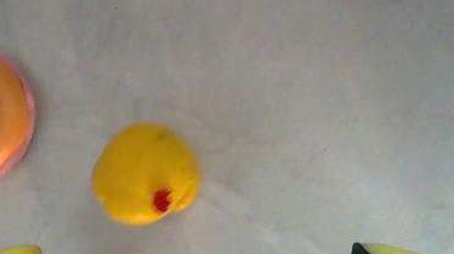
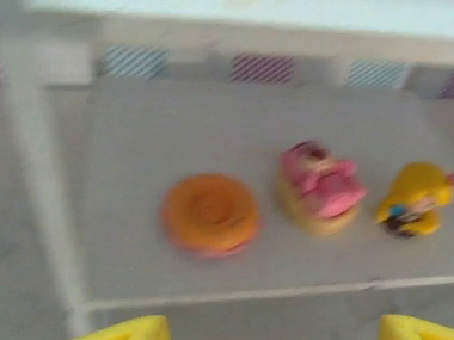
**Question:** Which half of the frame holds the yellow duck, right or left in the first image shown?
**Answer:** left

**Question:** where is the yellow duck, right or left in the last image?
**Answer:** right

